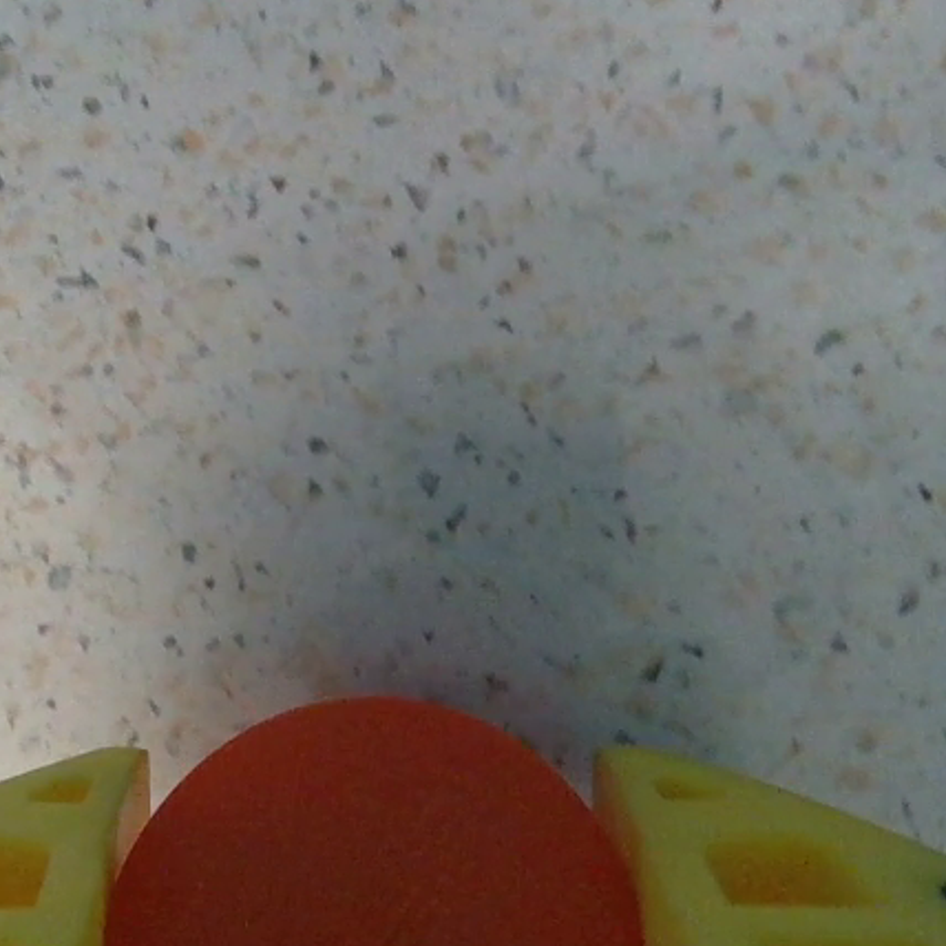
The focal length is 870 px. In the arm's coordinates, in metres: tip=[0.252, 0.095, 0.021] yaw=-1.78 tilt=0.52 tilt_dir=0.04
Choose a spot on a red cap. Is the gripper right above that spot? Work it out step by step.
Red cap: pixel (374, 898)
Going straight down, the gripper lands at: (378, 796)
Gap right in the image ≈ 0.002 m
Gap up in the image ≈ -0.002 m
Image right, in the arm's axes = (cos(yaw), sin(yaw)) = (cos(-1.78), sin(-1.78)) = (-0.208, -0.978)
Image up, in the arm's axes = (-sin(yaw), cos(yaw)) = (0.978, -0.208)
Move = gap right × image right + gap up × image up = 0.002 × (-0.208, -0.978) + (-0.002) × (0.978, -0.208) = (-0.002, -0.002) m
Target = tip + move = (0.252, 0.095) + (-0.002, -0.002) = (0.250, 0.093) m
Length of the move = √((-0.002)² + (-0.002)²) = 0.003 m
Lined up (within 0.02 m)? 0.003 < 0.02, so yes
